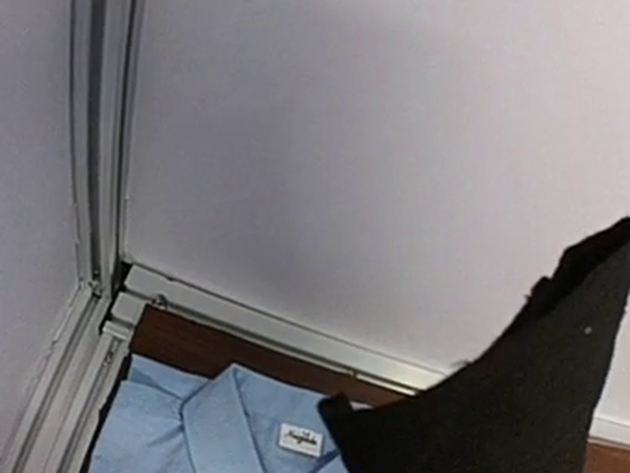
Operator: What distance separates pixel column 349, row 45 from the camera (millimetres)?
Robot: About 322 millimetres.
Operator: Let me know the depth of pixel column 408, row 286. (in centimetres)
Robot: About 47.0 centimetres.
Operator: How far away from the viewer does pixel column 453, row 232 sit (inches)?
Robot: About 16.4 inches.
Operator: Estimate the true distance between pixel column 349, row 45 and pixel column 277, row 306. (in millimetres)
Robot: About 269 millimetres.
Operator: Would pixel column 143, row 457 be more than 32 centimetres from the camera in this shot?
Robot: Yes.
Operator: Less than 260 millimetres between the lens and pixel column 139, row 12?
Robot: No.
